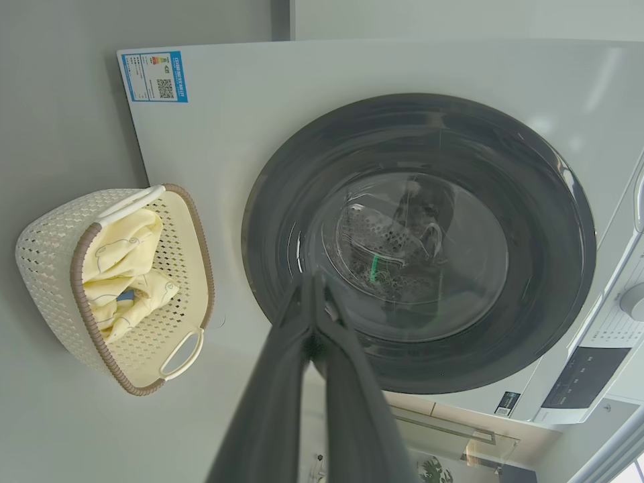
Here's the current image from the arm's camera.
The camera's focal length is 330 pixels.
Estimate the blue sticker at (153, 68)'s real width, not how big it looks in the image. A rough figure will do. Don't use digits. Six centimetres
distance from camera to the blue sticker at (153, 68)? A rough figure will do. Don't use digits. Forty-five centimetres
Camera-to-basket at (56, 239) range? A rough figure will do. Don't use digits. Thirty-six centimetres
